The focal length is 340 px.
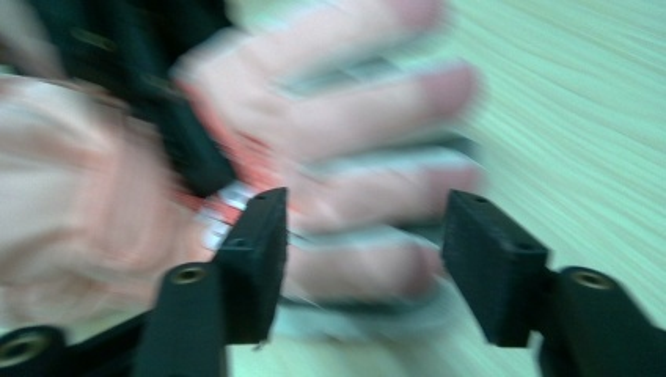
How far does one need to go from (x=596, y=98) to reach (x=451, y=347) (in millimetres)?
170

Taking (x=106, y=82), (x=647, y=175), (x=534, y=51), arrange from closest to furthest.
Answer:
(x=106, y=82) → (x=647, y=175) → (x=534, y=51)

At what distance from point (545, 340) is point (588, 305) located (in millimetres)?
13

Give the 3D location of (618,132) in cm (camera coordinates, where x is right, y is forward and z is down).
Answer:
(15.6, 18.5, -3.0)

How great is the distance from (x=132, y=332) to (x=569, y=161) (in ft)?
0.667

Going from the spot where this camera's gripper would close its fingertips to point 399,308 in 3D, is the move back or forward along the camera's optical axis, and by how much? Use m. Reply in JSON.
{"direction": "forward", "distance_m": 0.037}

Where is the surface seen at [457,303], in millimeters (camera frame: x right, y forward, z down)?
(55, 148, 50)

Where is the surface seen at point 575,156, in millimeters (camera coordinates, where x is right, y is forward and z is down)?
(129, 180, -17)

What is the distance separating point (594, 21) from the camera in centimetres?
23.2

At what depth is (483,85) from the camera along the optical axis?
0.212 meters

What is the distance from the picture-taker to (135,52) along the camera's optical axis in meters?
0.128

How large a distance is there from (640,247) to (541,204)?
43mm

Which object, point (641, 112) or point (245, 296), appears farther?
point (641, 112)

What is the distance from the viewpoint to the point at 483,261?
0.080m

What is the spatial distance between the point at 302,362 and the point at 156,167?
0.103m

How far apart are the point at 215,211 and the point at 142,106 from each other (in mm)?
52

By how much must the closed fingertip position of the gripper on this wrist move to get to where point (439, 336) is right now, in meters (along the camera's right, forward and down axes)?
(0.036, 0.029, 0.056)

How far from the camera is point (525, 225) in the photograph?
6.42 inches

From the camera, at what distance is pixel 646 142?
0.591 ft

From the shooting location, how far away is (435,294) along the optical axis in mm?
151

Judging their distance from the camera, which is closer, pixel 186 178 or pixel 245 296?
pixel 245 296

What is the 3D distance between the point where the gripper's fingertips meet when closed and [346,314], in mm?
62

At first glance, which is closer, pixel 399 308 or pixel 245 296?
pixel 245 296

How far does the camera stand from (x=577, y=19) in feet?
0.773

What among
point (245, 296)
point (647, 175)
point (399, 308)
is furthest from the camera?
point (647, 175)

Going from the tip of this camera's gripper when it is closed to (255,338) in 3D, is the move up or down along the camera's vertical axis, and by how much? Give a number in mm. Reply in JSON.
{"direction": "down", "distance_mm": 26}

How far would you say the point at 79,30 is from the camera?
0.379 feet
